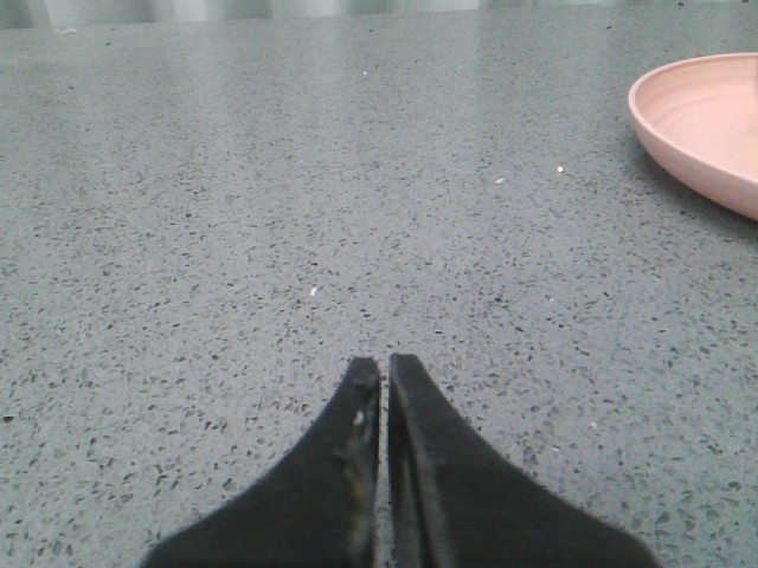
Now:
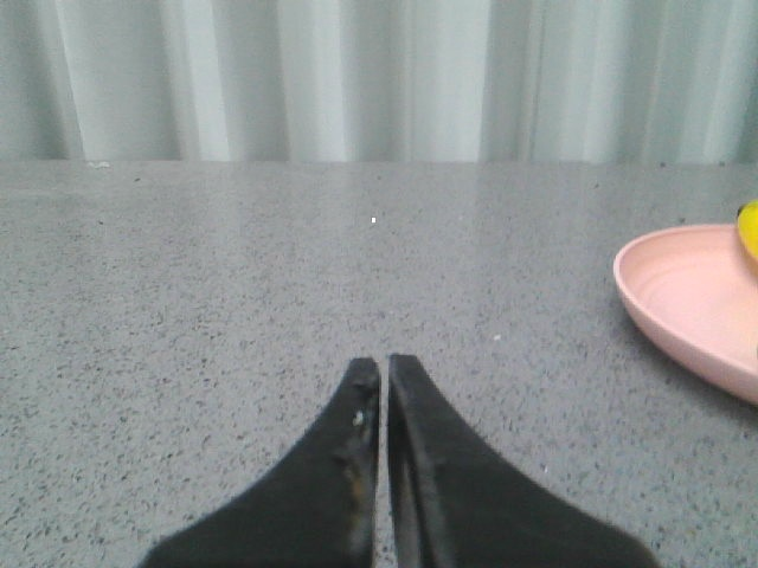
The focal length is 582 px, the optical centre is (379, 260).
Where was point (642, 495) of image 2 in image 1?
[653, 319]
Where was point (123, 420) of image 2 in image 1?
[108, 273]
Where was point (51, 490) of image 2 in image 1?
[36, 340]
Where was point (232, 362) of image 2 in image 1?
[219, 215]
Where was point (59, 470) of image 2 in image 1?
[44, 321]
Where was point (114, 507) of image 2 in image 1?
[103, 352]
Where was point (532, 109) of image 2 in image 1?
out of view
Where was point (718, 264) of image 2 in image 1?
[740, 96]
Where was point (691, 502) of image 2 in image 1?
[704, 323]
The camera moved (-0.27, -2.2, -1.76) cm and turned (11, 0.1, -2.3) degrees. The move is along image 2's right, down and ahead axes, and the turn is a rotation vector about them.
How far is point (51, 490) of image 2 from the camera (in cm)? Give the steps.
Match in image 1: (36, 340)
Lens distortion: small
With the camera's turn undone = (36, 340) rotated by (-11, -0.1, 2.3) degrees = (14, 444)
Shift in y = 444 - 490 = -46 px
Pixels from centre = 444 - 260 = 184 px
Depth = (focal length · move down - pixels from centre · move ahead) / shift = (582 · (-2.2) - 184 · (-1.76)) / (-46) = (-1280.4 - (-323.84)) / (-46) = -956.56 / (-46) = 20.8 cm
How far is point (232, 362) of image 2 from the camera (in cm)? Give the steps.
Match in image 1: (219, 215)
Lens distortion: small
With the camera's turn undone = (219, 215) rotated by (-11, -0.1, 2.3) degrees = (217, 321)
Shift in y = 321 - 362 = -41 px
Pixels from centre = 321 - 260 = 61 px
Depth = (focal length · move down - pixels from centre · move ahead) / shift = (582 · (-2.2) - 61 · (-1.76)) / (-41) = (-1280.4 - (-107.36)) / (-41) = -1173.04 / (-41) = 28.6 cm
